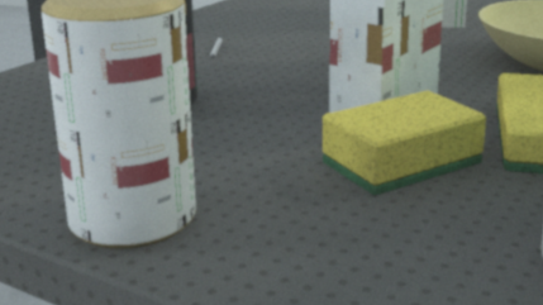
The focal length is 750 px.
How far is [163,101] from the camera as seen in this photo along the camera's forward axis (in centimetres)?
35.5

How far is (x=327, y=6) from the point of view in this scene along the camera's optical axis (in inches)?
33.71

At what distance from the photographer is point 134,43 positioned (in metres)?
0.336

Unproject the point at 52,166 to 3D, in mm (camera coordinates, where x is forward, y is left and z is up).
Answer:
(471, 135, -8)

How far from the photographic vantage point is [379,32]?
1.541 feet

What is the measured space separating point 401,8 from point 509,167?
0.124m

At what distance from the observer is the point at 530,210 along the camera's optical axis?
406mm

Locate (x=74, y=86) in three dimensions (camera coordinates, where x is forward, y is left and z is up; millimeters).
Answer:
(345, 90, 30)

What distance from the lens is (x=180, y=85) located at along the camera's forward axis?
1.192ft

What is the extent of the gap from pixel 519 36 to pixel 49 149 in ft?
1.209

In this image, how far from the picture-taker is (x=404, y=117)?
17.62 inches

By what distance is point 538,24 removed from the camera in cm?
69.7

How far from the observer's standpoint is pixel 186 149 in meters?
0.380

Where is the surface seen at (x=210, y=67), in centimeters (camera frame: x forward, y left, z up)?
(65.0, 5.3, 7.4)
